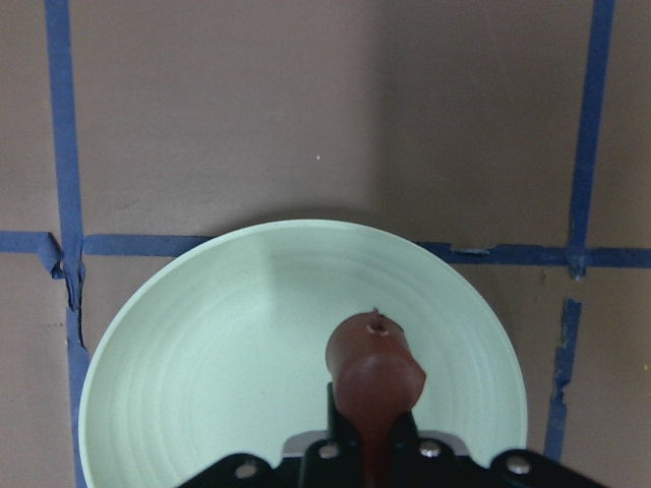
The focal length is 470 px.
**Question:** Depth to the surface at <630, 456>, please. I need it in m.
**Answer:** Roughly 0.250 meters.

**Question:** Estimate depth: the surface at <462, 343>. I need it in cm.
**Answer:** Roughly 22.1 centimeters.

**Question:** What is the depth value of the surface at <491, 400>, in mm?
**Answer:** Roughly 223 millimeters.

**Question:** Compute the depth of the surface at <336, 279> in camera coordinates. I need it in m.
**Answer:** Roughly 0.220 meters.

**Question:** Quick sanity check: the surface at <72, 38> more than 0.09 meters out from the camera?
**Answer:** Yes.

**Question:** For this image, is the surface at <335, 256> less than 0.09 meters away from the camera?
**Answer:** No.

